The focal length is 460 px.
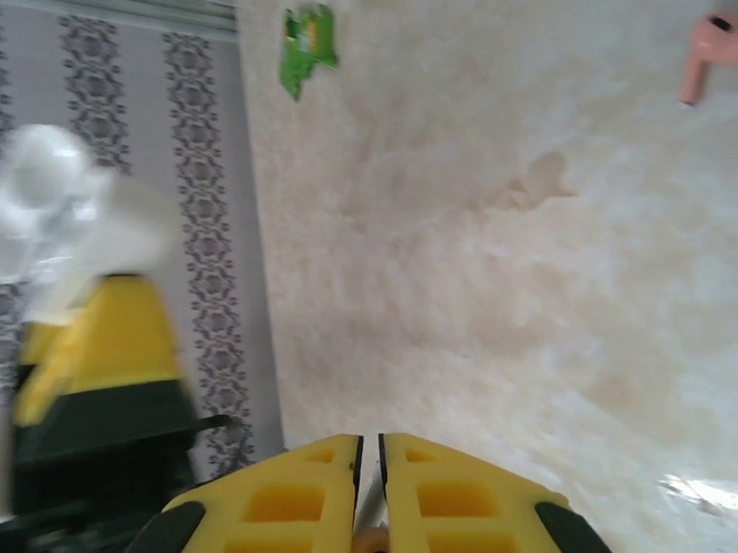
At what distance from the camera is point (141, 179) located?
2.201 feet

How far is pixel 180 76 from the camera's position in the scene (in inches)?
27.82

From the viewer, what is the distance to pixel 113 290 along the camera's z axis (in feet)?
0.484

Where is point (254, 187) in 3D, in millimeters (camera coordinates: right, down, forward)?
(-191, -157, 754)

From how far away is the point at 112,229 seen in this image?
138 mm

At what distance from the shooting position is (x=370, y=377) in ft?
1.420

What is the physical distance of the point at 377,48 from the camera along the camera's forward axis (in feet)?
1.211

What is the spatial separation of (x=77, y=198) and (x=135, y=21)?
694 mm

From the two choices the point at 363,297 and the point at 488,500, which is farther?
the point at 363,297

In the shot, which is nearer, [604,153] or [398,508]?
[398,508]

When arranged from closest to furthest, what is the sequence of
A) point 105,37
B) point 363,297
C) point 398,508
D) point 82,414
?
point 398,508 → point 82,414 → point 363,297 → point 105,37

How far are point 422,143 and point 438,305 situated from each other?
0.392 feet

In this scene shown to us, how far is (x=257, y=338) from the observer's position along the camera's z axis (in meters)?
0.740

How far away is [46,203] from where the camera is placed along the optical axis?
0.474 ft

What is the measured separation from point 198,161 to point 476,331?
579 mm

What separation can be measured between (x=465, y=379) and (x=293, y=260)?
328 millimetres

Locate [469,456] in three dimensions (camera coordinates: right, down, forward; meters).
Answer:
(0.017, 0.030, 0.077)

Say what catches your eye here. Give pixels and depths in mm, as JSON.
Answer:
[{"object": "small pink stemmed bud", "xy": [701, 52], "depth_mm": 167}]
